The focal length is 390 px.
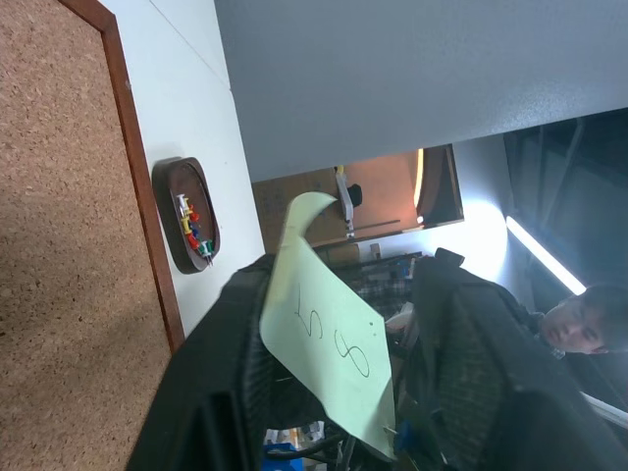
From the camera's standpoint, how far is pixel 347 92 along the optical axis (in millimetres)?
772

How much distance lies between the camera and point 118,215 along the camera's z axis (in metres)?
0.201

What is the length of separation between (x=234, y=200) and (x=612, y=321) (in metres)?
0.899

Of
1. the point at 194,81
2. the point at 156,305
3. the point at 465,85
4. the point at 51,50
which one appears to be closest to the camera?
the point at 51,50

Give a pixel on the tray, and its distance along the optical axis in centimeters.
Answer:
(185,218), 29.5 centimeters

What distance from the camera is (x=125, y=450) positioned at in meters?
0.169

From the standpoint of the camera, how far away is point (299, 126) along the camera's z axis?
2.595ft

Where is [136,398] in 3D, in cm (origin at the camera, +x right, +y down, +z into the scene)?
(-8.6, 7.9, 18.5)

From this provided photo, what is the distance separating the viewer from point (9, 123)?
5.50 inches

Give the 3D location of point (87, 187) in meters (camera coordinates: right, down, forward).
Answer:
(-0.106, -0.023, 0.179)

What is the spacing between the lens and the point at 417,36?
29.08 inches

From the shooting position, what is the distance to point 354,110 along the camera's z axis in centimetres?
78.2

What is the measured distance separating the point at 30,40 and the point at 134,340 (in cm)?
14.2

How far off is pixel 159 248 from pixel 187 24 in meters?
0.354

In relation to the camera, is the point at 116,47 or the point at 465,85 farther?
the point at 465,85

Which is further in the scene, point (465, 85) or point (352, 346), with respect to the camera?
point (465, 85)

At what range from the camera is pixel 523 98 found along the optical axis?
75.8cm

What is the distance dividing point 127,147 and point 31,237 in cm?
9.9
